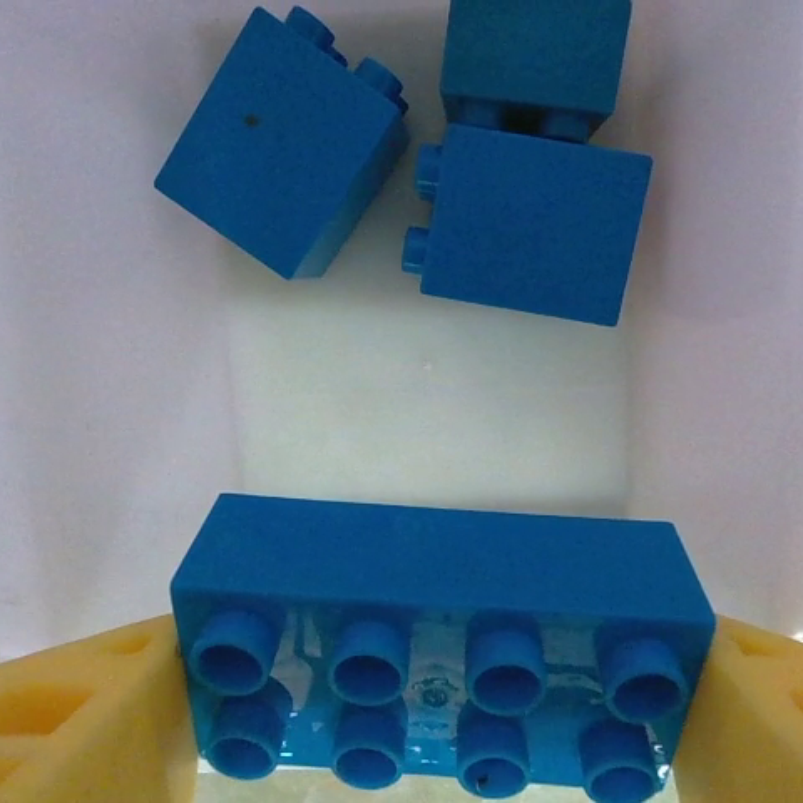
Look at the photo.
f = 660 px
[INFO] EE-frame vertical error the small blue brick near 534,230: Up 1.6 inches.
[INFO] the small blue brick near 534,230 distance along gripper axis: 2.1 inches.
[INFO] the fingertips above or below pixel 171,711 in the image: Above.
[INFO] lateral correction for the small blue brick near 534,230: Right.
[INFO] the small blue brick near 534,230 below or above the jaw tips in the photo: Above.
